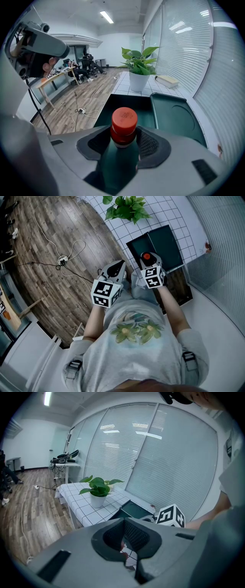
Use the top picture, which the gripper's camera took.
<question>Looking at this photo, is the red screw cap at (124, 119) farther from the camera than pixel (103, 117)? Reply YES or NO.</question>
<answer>NO</answer>
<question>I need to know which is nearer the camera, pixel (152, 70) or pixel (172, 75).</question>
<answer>Pixel (152, 70)</answer>
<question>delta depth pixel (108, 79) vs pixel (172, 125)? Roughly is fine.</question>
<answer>2314 mm</answer>
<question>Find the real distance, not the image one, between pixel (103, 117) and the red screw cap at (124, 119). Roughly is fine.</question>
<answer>88 mm</answer>
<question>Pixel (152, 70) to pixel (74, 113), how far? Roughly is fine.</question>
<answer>1487 mm</answer>
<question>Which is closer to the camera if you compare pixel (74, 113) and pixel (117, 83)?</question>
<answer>Pixel (117, 83)</answer>
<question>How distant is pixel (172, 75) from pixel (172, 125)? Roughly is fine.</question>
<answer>829 mm</answer>
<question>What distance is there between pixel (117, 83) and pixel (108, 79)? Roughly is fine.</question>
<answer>2243 mm</answer>
